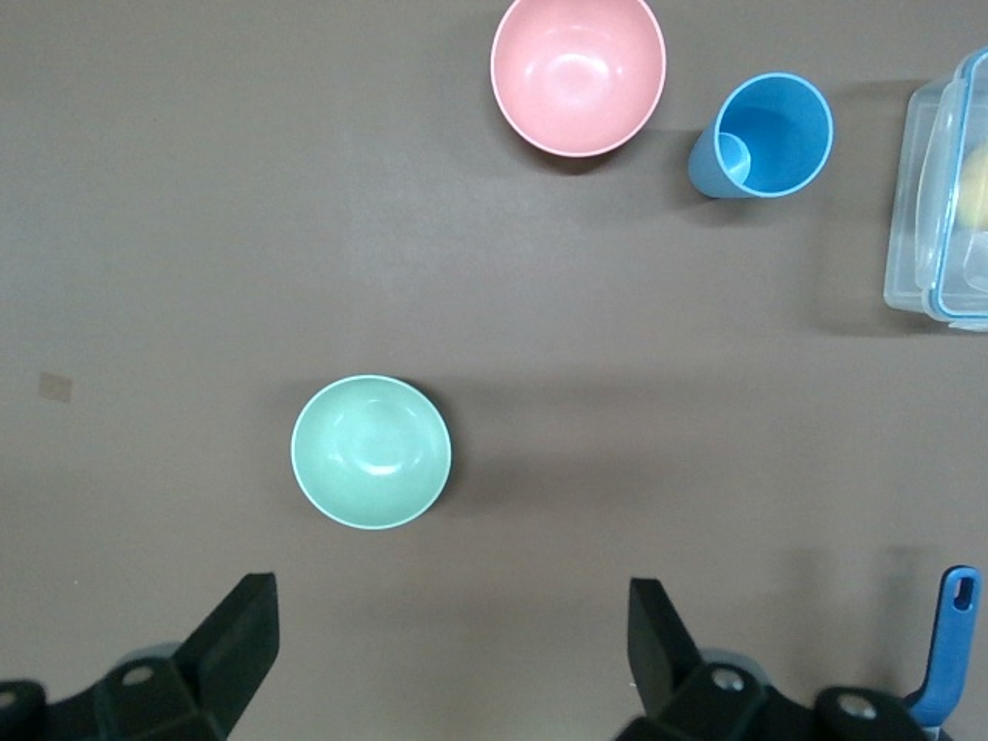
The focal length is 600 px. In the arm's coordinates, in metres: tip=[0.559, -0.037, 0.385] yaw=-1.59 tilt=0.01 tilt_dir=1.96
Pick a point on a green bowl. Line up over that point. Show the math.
Green bowl: pixel (372, 454)
Spot straight below the gripper: (487, 386)
Error right in the picture ~ -0.108 m
Error up in the picture ~ -0.063 m
Picture right, in the arm's axes = (cos(yaw), sin(yaw)) = (cos(-1.59), sin(-1.59)) = (-0.019, -1.000)
Picture up, in the arm's axes = (-sin(yaw), cos(yaw)) = (1.000, -0.019)
Move = error right * picture right + error up * picture up = -0.108 * (-0.019, -1.000) + (-0.063) * (1.000, -0.019) = (-0.061, 0.109) m
Goal = tip + move = (0.559, -0.037) + (-0.061, 0.109) = (0.498, 0.072) m
Length of the move = sqrt((-0.061)**2 + 0.109**2) = 0.125 m
Lined up already (within 0.02 m)? 0.125 >= 0.02, so no
